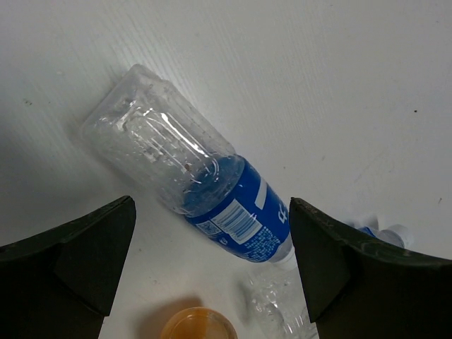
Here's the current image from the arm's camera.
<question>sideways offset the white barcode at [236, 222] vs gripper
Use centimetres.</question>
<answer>right by 1.6 centimetres</answer>
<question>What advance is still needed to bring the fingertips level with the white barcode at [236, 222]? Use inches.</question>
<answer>0.5 inches</answer>
